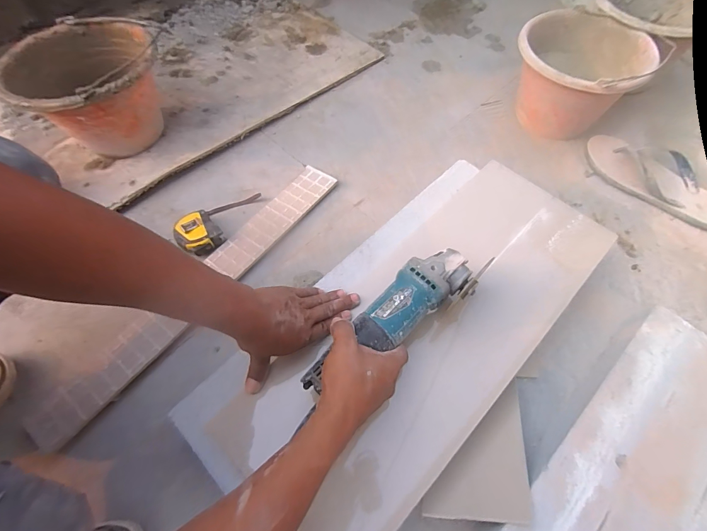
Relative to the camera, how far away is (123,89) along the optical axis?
1.966 ft

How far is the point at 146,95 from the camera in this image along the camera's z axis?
0.65 metres

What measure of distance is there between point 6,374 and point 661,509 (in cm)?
84.0

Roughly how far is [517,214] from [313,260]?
1.128 ft

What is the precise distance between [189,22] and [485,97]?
0.78 meters

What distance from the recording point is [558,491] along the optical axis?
0.41 meters

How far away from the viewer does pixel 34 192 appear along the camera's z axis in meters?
0.22

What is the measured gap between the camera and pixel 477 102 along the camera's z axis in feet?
2.73

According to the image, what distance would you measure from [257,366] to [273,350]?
0.124 feet

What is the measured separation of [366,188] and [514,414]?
473 mm

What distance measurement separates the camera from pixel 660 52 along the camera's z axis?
0.67 m

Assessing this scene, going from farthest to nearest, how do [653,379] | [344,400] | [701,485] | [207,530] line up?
1. [653,379]
2. [701,485]
3. [344,400]
4. [207,530]

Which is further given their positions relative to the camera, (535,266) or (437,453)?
(535,266)

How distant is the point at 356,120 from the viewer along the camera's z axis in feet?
2.68

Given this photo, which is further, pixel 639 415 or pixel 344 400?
pixel 639 415

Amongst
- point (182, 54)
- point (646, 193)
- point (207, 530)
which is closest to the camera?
point (207, 530)

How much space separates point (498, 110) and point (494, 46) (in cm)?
24.6

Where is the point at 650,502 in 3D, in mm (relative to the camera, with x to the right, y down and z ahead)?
(326, 260, 395)

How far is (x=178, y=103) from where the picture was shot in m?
0.82

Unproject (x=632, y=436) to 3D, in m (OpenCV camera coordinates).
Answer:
(0.332, 0.203, 0.428)

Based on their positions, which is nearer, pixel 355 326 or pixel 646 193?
pixel 355 326

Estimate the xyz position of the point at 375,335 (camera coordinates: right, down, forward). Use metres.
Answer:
(0.025, 0.078, 0.409)

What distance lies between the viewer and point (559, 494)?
1.327 ft
